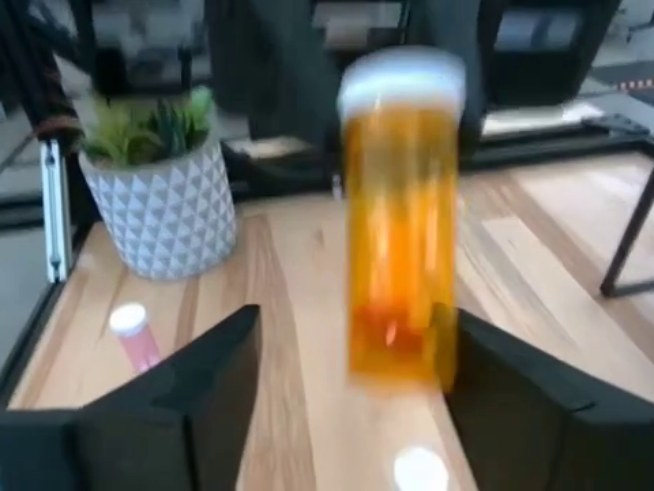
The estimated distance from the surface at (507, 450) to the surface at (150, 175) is 14.3 in.
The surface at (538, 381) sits 2.7 in from the camera.
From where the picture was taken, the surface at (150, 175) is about 14.7 in away.
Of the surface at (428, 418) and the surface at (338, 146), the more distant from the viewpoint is the surface at (428, 418).
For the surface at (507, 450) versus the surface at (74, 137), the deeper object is the surface at (74, 137).
